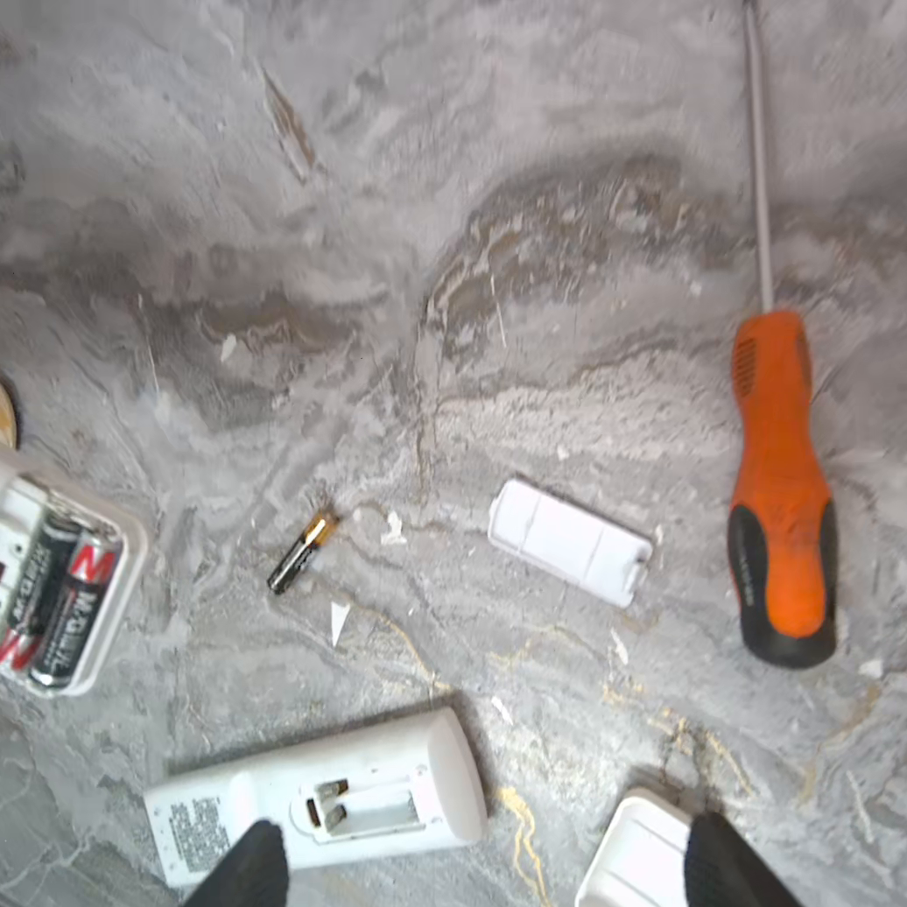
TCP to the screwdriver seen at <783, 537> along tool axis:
9 centimetres
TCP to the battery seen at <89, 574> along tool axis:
8 centimetres
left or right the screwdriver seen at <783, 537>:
right
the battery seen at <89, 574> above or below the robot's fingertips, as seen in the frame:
above
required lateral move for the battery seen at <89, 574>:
left
